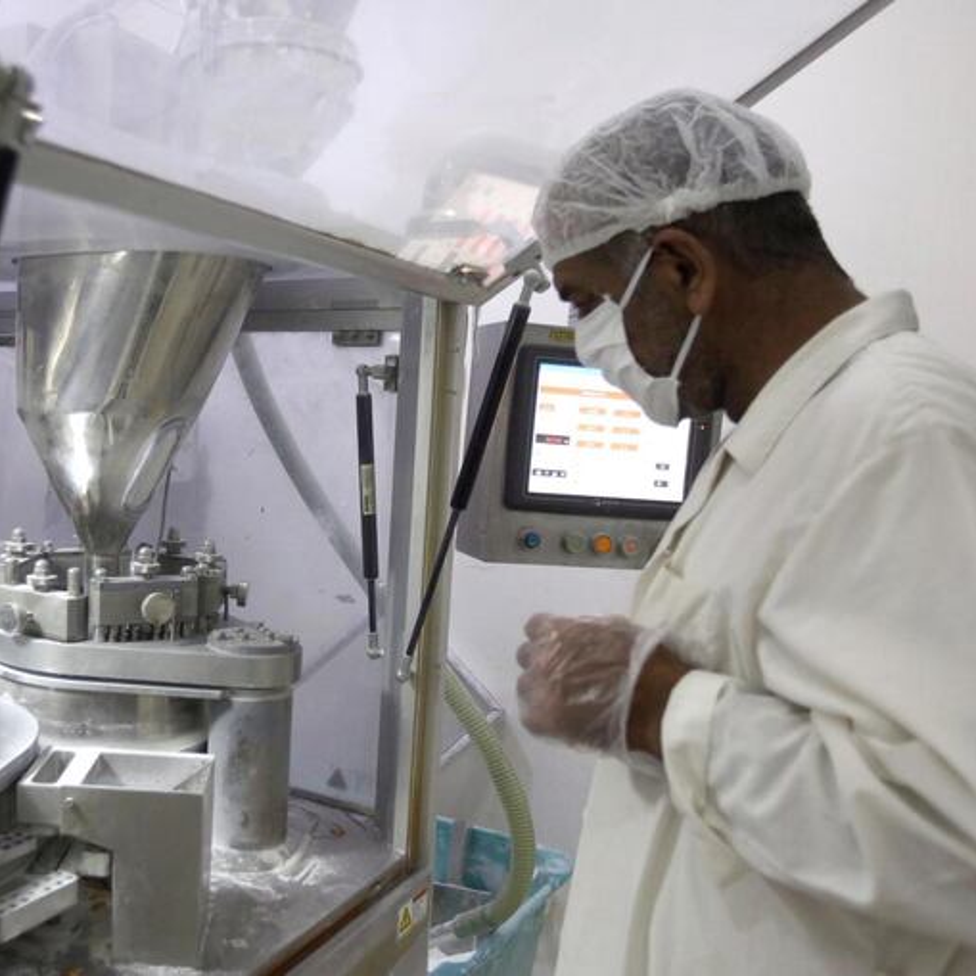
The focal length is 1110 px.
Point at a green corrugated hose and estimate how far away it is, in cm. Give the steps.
Position in the image: (509, 812)
Opposite edges: (451, 668), (507, 919)
Span in pixels = √((507 − 451)² + (919 − 668)²) = 257 px
True span ≈ 39.3 cm
Distance = focal length × true span ÷ span in pixels = 1110 × 39.3 ÷ 257 = 169.7 cm
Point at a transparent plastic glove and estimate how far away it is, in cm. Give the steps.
Position in the image: (583, 679)
Opposite edges: (566, 618), (604, 752)
Span in pixels = √((604 − 566)² + (752 − 618)²) = 139 px
True span ≈ 11.1 cm
Distance = focal length × true span ÷ span in pixels = 1110 × 11.1 ÷ 139 = 88.6 cm
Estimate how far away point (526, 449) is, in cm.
148.0
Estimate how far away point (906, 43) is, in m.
1.806
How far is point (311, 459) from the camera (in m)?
1.729
